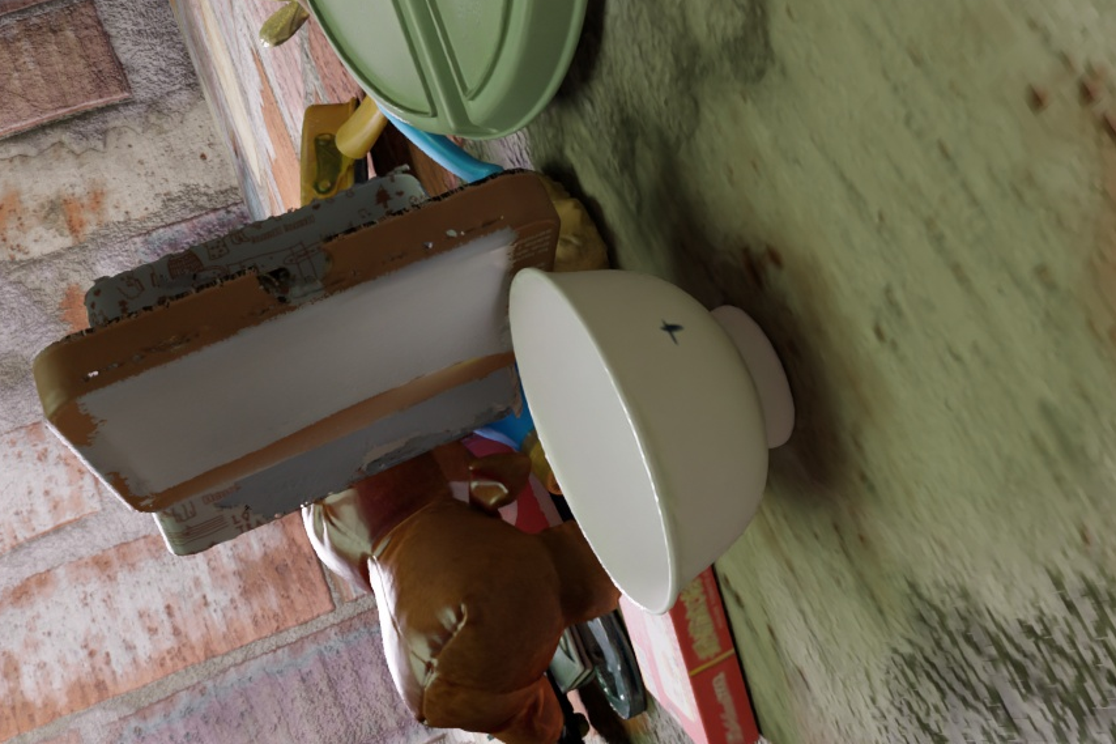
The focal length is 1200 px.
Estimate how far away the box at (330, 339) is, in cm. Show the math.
Edges: (57, 436), (559, 223)
Physical size ≈ 22.8 cm
Size in the image = sqrt((559 - 57)^2 + (436 - 223)^2) = 545 px
Distance from the camera = focal length * physical size / size in the image = 1200 * 22.8 / 545 = 50.2 cm
